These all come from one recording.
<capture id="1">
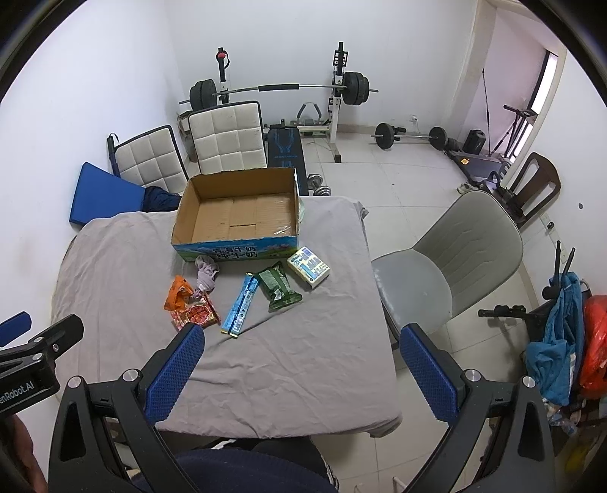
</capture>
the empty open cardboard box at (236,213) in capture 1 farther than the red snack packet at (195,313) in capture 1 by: 18.6 centimeters.
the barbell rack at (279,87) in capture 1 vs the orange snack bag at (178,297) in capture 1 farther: The barbell rack.
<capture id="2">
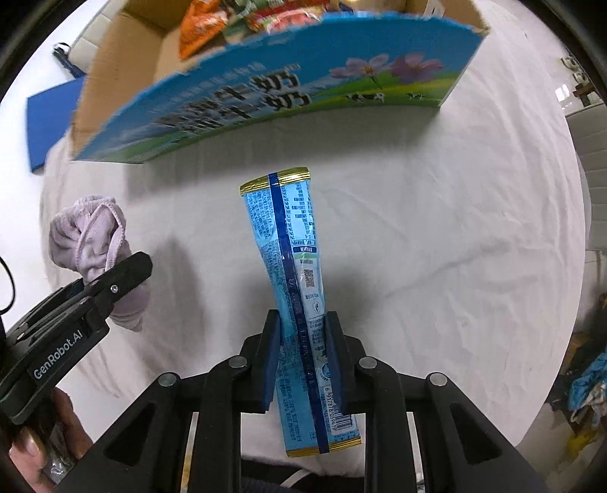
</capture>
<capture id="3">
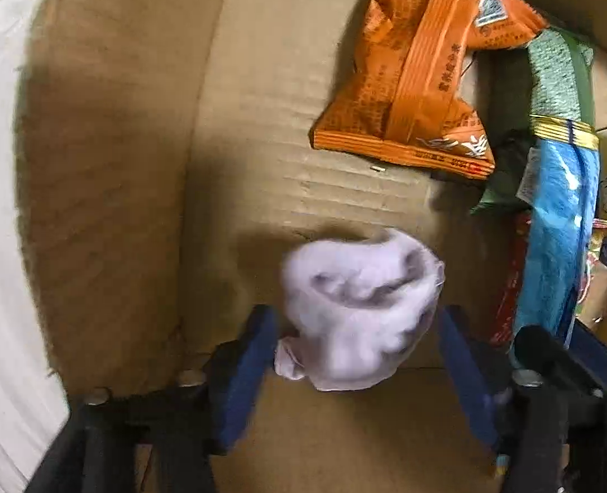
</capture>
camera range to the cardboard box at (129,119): 9.2 centimeters.
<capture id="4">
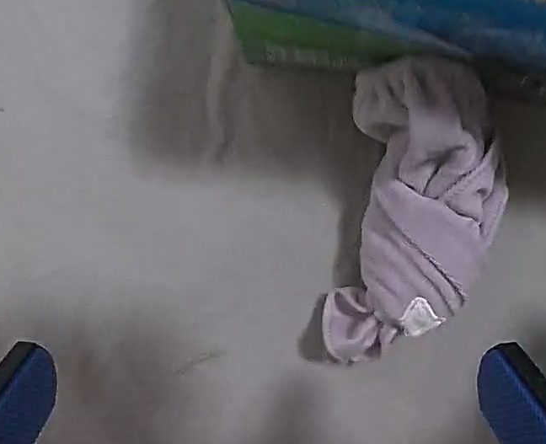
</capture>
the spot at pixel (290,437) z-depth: 20.3 centimeters.
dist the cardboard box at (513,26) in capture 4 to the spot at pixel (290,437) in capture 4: 17.4 centimeters.
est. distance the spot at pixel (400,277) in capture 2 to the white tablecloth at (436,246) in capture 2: 4.0 centimeters.
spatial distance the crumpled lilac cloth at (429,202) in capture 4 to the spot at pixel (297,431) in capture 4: 10.8 centimeters.
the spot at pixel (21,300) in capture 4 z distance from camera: 20.6 centimeters.
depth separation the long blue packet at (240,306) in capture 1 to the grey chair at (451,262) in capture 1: 32.7 centimeters.
